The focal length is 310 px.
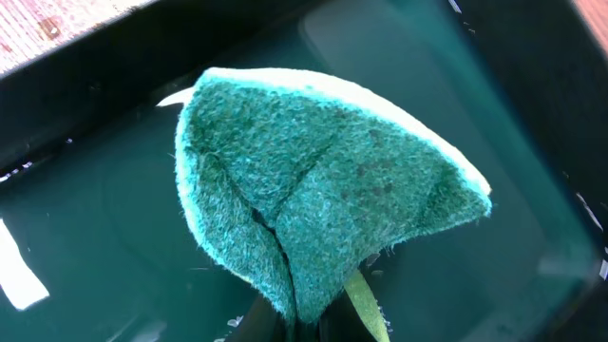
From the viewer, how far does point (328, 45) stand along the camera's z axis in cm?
13.2

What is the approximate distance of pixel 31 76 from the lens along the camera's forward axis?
0.076 m

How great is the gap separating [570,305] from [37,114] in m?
0.216

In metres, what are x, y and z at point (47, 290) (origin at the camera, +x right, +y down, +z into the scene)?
(-0.089, 0.041, 0.106)

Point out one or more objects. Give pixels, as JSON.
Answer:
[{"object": "folded green sponge", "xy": [323, 199]}]

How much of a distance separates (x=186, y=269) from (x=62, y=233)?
45mm

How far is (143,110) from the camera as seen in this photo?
115 millimetres

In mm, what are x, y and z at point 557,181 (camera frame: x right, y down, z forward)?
(120, 4, 145)

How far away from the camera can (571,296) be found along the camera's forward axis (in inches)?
5.43

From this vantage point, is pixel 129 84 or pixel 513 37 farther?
pixel 513 37

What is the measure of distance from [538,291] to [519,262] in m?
0.015

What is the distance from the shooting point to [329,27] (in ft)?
0.431

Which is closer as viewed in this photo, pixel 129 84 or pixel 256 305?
pixel 256 305

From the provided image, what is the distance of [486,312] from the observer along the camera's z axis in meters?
0.133

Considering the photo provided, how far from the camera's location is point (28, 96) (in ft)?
0.264

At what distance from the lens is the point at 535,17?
12.5cm

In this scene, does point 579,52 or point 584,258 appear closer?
point 579,52

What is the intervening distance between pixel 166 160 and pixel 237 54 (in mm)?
49
